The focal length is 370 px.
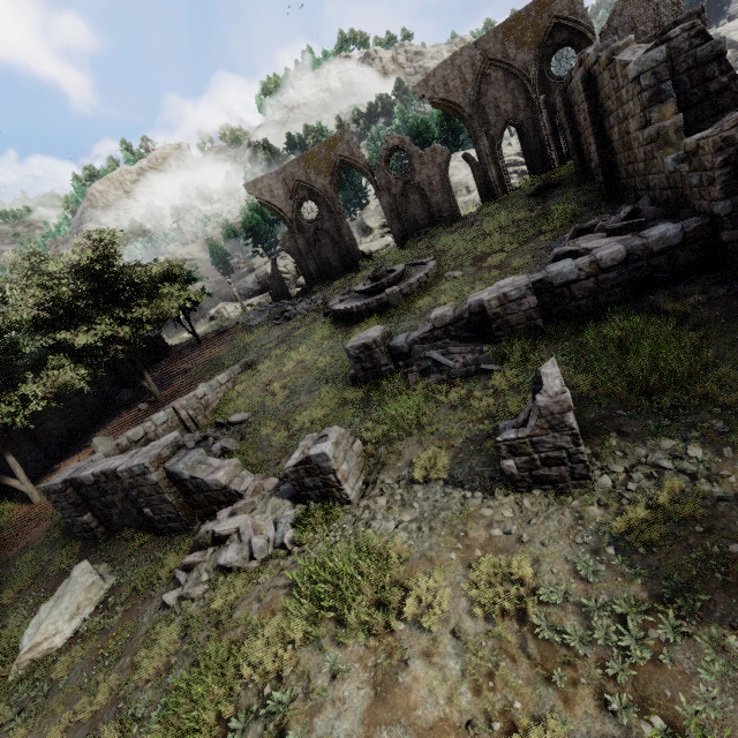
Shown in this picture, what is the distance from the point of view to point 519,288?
391 inches

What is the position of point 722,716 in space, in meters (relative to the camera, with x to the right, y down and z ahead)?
(3.55, 3.49, 3.70)

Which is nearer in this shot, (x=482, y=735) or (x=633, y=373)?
(x=482, y=735)

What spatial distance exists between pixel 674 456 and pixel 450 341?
622 cm

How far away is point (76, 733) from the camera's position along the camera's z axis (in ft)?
21.3

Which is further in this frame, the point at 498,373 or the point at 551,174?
the point at 551,174

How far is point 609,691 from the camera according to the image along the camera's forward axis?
421 cm

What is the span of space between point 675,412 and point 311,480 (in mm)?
7089

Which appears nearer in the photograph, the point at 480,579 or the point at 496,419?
the point at 480,579

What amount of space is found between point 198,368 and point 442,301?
17.5 meters

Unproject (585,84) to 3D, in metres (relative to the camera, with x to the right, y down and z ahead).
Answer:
(8.66, -11.39, 14.78)

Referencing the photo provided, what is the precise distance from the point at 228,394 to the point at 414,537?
1408 centimetres

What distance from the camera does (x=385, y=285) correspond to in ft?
62.8

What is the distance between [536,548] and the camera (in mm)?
5793

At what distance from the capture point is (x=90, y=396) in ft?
85.4

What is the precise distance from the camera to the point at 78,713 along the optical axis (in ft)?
21.8

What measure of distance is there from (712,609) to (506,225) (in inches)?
753

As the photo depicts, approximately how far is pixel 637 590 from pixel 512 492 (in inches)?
84.0

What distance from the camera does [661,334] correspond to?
750cm

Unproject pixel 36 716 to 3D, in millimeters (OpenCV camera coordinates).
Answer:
(-6744, 7048, 7480)

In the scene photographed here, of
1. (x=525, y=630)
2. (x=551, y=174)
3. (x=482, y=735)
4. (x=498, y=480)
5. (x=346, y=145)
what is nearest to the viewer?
(x=482, y=735)

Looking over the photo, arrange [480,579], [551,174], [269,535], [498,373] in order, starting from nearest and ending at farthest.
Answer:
[480,579] → [269,535] → [498,373] → [551,174]

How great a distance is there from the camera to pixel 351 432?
28.9ft
